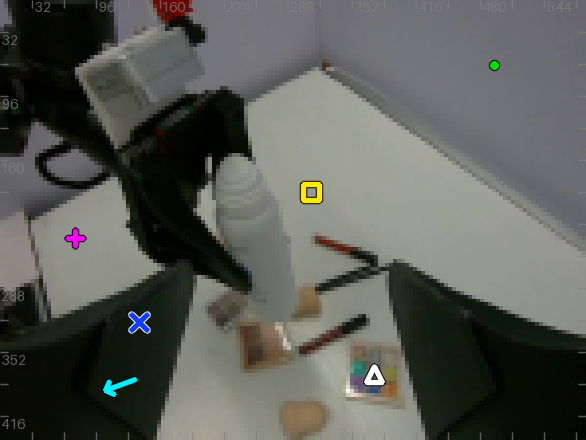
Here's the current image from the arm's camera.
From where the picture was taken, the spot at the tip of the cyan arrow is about 8.2 cm away.
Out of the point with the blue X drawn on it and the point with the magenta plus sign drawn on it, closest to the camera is the point with the blue X drawn on it.
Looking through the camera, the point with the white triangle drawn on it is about 44.7 cm away.
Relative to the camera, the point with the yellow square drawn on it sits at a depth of 63.5 cm.
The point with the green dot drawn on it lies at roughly 51.0 cm from the camera.
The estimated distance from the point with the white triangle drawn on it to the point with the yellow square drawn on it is 31.1 cm.
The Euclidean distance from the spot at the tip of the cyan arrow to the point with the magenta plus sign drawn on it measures 67.1 cm.
